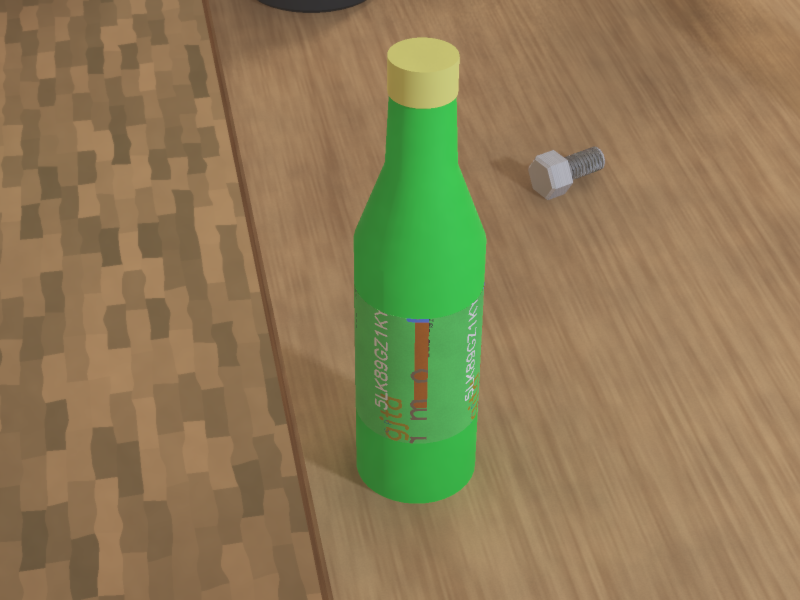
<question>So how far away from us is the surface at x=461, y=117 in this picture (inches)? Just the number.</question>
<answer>41.5</answer>
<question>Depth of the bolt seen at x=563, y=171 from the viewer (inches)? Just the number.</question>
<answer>38.0</answer>
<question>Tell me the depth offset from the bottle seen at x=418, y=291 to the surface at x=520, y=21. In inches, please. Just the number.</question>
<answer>19.0</answer>
